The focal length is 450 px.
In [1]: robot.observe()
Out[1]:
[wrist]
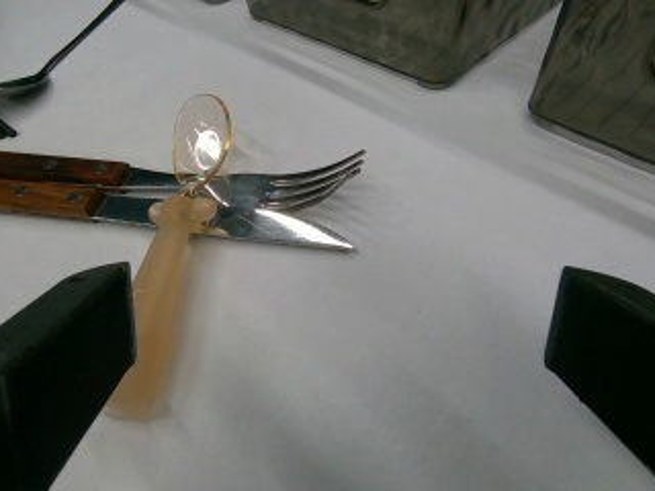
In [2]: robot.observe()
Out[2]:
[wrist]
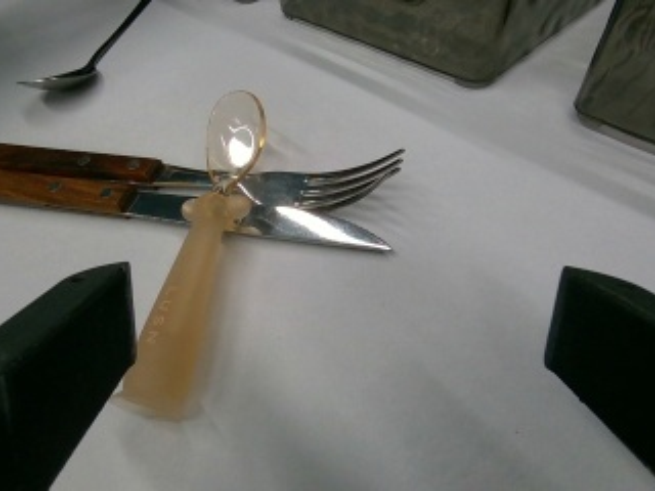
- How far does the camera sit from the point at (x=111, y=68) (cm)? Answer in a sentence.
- The point at (x=111, y=68) sits about 26.5 cm away.
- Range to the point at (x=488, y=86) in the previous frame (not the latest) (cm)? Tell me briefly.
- Roughly 21.5 cm.
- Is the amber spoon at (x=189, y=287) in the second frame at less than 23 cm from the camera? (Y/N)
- Y
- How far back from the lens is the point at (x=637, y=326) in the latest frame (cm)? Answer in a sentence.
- Its depth is about 7.3 cm.
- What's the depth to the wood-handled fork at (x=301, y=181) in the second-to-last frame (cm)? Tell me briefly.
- 17.8 cm, roughly.
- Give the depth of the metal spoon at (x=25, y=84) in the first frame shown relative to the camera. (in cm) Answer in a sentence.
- It's 24.4 cm away.
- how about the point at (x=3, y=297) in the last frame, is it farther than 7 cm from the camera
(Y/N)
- Y
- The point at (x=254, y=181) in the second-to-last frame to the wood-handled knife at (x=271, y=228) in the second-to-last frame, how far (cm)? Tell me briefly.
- Best guess: 2.6 cm.
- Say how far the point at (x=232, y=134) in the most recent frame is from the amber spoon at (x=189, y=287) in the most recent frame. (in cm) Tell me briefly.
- Just about 7.3 cm.
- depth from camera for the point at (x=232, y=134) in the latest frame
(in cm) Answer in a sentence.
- It's 18.2 cm away.
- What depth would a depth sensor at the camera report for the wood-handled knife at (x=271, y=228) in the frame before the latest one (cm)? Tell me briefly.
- About 16.7 cm from the camera.
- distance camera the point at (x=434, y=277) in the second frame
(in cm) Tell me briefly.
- 15.0 cm.
